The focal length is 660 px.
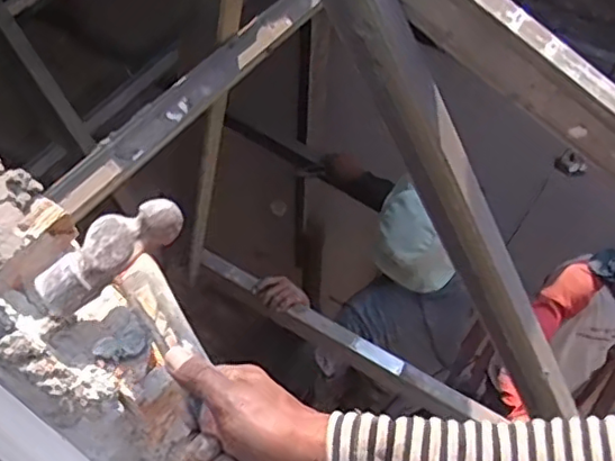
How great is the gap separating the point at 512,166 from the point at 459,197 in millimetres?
833

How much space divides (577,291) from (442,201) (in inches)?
34.09

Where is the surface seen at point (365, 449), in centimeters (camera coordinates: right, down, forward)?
(3.5, 13.0, 37.9)

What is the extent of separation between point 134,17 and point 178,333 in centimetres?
220.5

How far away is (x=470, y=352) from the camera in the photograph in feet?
5.598

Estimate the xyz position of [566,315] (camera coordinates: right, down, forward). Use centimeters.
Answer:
(65.0, 21.8, 165.7)

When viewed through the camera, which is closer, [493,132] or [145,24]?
[493,132]

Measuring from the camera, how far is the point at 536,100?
79.7 centimetres

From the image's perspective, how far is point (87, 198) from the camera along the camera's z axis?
85.7 centimetres

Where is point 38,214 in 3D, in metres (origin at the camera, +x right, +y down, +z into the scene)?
(-0.214, -0.011, 0.531)

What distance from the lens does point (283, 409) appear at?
40.6 centimetres

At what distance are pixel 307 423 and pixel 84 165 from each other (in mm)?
584

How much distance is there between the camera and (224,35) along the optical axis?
985mm

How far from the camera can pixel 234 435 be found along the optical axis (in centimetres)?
39.8

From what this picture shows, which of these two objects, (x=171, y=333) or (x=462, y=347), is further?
(x=462, y=347)

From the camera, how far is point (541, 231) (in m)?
1.788

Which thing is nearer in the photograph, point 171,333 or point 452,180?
point 171,333

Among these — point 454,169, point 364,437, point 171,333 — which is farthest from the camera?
point 454,169

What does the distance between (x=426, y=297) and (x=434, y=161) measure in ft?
2.505

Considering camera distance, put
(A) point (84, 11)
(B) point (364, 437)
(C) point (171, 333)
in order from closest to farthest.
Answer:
(B) point (364, 437), (C) point (171, 333), (A) point (84, 11)

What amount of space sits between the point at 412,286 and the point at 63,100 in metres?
0.870

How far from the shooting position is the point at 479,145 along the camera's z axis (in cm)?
160.6

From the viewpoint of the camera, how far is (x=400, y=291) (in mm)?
1617
